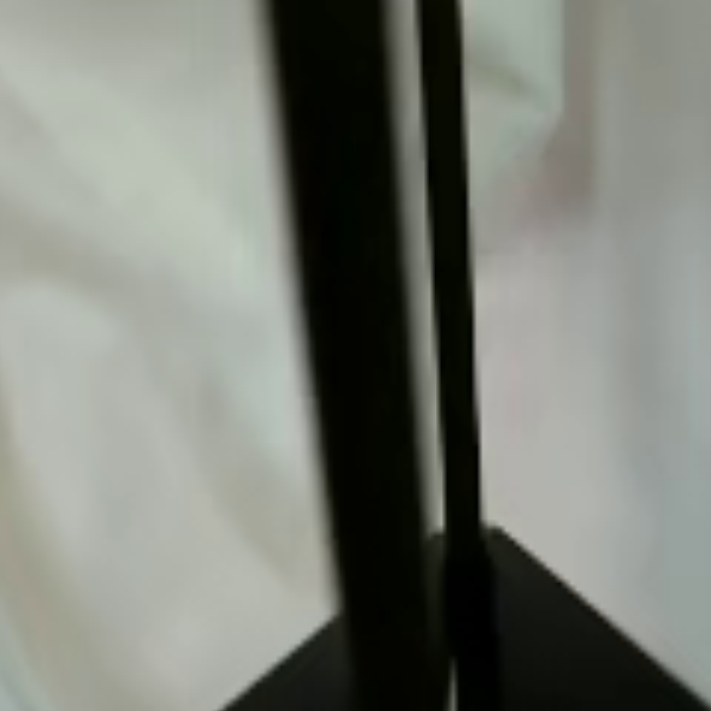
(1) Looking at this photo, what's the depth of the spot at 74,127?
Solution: I'd say 289 millimetres.
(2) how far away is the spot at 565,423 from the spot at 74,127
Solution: It's about 119 millimetres.
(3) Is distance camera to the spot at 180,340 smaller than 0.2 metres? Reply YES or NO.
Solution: NO.
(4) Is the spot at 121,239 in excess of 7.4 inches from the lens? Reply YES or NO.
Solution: YES.
